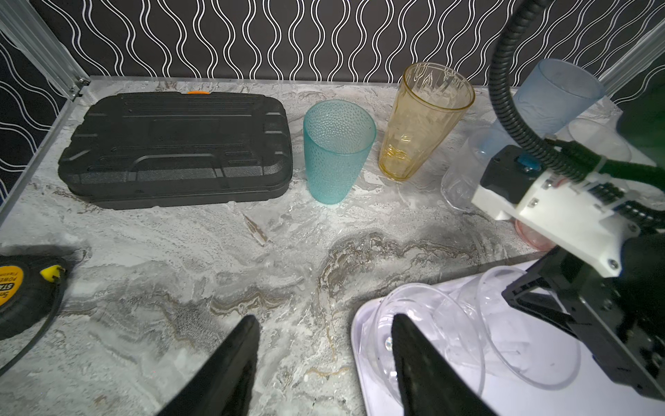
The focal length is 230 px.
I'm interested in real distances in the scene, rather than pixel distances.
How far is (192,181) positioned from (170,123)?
3.30 inches

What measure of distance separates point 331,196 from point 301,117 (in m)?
0.181

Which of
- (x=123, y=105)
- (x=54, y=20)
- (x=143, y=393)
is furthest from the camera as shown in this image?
(x=54, y=20)

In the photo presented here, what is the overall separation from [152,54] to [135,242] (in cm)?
34.9

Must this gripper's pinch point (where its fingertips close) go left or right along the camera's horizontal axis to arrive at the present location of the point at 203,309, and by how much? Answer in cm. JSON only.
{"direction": "left", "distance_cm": 13.3}

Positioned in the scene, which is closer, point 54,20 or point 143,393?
point 143,393

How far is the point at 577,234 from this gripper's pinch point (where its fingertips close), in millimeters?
181

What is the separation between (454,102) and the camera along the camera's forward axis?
0.935 ft

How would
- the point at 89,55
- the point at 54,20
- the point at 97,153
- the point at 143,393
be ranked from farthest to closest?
the point at 89,55 → the point at 54,20 → the point at 97,153 → the point at 143,393

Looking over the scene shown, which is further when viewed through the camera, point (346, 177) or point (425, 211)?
point (425, 211)

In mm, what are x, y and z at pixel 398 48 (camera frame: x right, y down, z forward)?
(146, -286, 480)

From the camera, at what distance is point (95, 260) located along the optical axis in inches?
10.30

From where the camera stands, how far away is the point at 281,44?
44.8 centimetres

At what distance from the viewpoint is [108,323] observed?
0.234 meters

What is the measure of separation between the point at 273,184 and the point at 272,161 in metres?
0.027

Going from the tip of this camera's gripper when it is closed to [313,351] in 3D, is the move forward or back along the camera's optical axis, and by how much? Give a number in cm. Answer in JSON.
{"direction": "forward", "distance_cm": 14.5}

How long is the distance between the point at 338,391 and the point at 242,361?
19.8cm

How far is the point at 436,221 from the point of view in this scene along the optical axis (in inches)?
13.25

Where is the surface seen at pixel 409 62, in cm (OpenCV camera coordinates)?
(17.9, -27.2, 50.6)

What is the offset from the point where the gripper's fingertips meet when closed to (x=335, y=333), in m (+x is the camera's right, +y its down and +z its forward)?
(0.009, 0.088, 0.156)

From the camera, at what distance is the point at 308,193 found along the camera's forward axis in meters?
0.337

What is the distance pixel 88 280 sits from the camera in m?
0.250

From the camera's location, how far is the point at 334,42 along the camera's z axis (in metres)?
0.457

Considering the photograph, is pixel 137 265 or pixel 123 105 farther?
pixel 123 105

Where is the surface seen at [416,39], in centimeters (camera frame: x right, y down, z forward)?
(18.0, -29.8, 47.2)

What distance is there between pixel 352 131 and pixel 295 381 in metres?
0.255

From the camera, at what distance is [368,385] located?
0.226m
